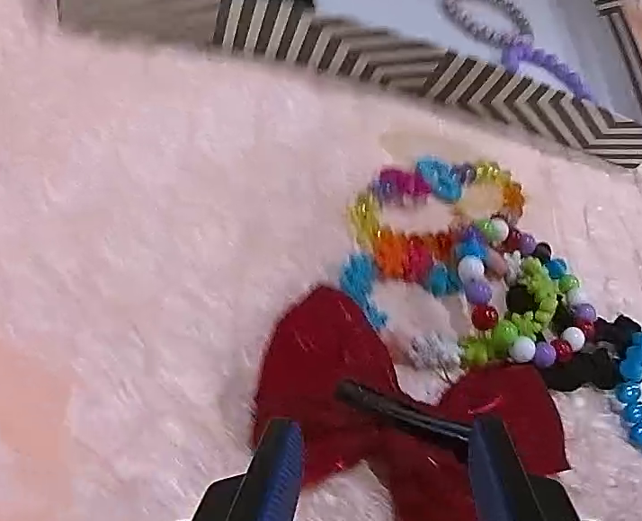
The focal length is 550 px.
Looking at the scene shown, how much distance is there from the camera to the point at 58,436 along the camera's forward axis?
14.5cm

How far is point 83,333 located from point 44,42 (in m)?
0.138

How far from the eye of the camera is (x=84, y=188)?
186 millimetres

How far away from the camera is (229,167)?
0.210 m

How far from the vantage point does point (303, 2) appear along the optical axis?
0.821 feet

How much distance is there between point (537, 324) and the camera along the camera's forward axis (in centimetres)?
19.5

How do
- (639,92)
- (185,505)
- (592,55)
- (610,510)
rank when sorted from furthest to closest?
(592,55), (639,92), (610,510), (185,505)

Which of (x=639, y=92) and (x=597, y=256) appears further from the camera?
(x=639, y=92)

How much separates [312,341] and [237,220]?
55mm

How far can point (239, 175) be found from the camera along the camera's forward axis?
0.209 m

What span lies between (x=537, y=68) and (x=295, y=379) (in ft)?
0.821

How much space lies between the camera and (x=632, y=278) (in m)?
0.246

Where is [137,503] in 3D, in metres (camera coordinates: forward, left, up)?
(0.142, 0.055, -0.069)

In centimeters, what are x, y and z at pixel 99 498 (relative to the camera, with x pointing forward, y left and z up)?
(14.0, 6.6, -6.7)

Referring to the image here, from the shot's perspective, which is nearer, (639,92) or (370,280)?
(370,280)

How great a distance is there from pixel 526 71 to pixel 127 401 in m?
0.277

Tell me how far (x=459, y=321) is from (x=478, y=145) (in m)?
0.100

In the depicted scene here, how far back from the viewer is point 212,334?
0.175 metres

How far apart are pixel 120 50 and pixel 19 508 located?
18.5 centimetres

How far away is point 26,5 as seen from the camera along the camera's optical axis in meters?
0.211

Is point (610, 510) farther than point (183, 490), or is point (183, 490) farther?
point (610, 510)

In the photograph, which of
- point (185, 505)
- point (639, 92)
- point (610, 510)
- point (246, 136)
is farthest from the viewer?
point (639, 92)

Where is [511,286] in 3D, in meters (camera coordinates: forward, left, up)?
(0.216, -0.077, -0.010)
